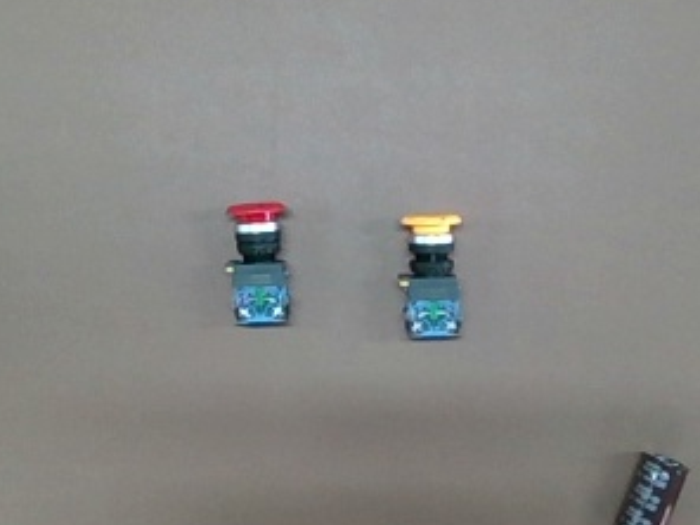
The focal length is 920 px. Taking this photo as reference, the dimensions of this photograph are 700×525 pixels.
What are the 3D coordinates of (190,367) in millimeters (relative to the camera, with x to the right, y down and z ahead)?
(-109, 72, 620)

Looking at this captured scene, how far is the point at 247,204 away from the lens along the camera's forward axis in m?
0.60

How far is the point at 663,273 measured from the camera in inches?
24.08

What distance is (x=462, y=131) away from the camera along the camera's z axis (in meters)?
0.61

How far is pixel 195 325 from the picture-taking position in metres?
0.62

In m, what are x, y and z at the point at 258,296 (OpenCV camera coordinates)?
(-0.058, 0.022, 0.585)

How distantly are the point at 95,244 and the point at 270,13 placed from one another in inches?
7.60

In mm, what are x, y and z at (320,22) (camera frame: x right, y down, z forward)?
(-19, -157, 608)

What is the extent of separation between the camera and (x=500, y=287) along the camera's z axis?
0.61m

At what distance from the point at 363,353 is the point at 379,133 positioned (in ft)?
0.48

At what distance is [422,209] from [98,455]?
278 millimetres

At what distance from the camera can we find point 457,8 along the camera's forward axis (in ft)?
1.99

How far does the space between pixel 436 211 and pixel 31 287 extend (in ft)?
0.91

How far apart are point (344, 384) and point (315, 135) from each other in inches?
6.59

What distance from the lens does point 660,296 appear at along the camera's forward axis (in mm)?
612

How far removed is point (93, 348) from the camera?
62.1cm

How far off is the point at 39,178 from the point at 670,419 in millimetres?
456

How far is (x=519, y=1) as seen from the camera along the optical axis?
0.61 meters
